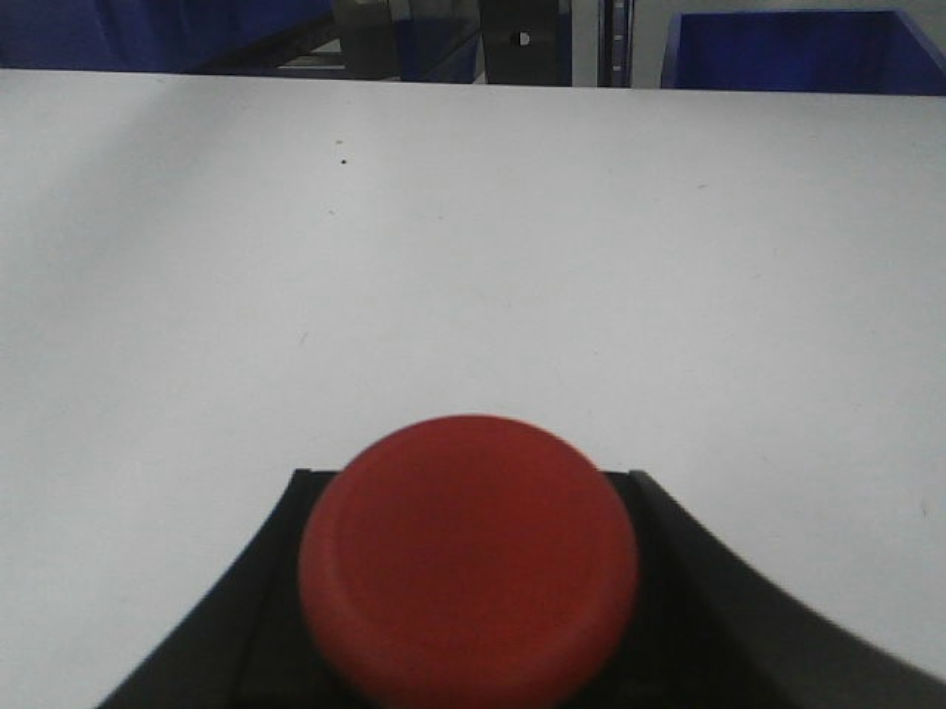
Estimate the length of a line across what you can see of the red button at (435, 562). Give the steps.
Real size ≈ 3.7 cm
Edge pixels: (299, 562), (636, 562)
Apparent size = 636 - 299 = 337 px
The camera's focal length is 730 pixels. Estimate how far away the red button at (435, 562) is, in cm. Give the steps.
Distance = focal length * real size / apparent size = 730 * 3.7 / 337 = 8.0 cm
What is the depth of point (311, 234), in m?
0.244
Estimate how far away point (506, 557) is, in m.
0.081
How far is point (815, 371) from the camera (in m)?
0.181
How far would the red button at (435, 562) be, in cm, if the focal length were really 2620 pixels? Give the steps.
Distance = focal length * real size / apparent size = 2620 * 3.7 / 337 = 28.8 cm
